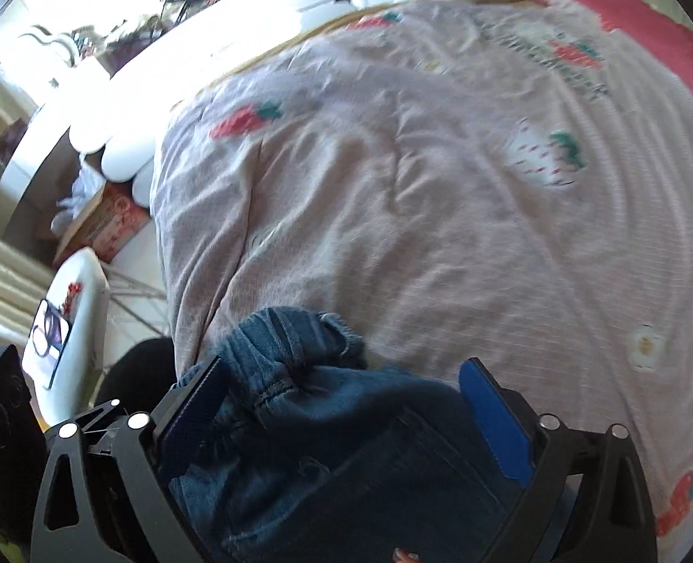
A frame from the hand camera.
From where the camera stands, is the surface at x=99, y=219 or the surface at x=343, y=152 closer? the surface at x=343, y=152
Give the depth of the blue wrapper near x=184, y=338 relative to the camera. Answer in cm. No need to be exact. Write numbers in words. not in view
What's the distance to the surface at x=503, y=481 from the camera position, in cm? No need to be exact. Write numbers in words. nine centimetres
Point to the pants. x=328, y=452
